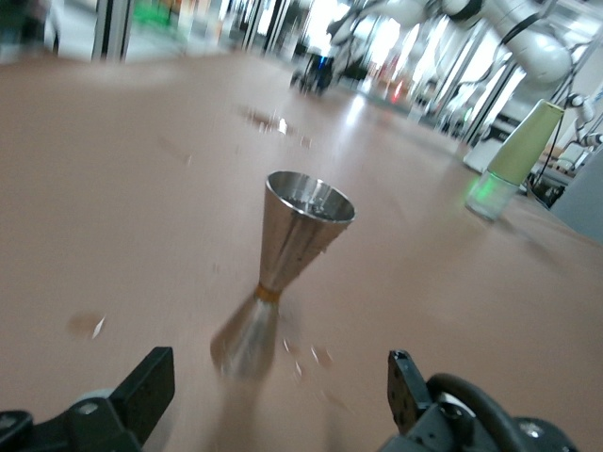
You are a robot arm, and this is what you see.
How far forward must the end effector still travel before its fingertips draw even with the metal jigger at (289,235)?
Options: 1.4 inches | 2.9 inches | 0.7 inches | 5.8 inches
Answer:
1.4 inches
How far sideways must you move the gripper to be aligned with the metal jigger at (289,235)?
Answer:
Right by 0.1 inches.
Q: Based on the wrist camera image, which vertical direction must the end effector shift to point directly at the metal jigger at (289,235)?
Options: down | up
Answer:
up
